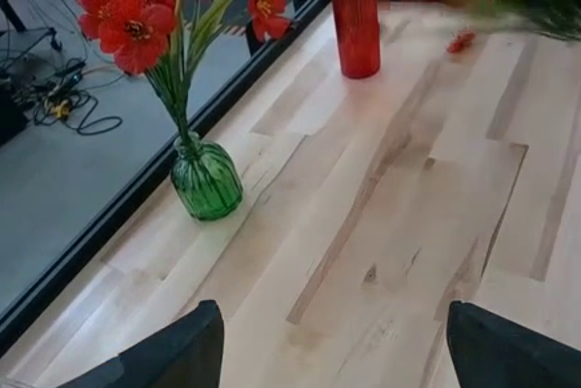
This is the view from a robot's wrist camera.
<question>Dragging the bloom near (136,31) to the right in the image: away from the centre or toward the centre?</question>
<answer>Toward the centre</answer>
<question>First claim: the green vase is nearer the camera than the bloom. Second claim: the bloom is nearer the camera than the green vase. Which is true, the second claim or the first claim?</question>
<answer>The second claim</answer>
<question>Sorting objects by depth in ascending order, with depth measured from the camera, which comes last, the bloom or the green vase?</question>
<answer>The green vase</answer>
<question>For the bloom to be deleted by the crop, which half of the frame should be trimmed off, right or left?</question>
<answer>Left</answer>
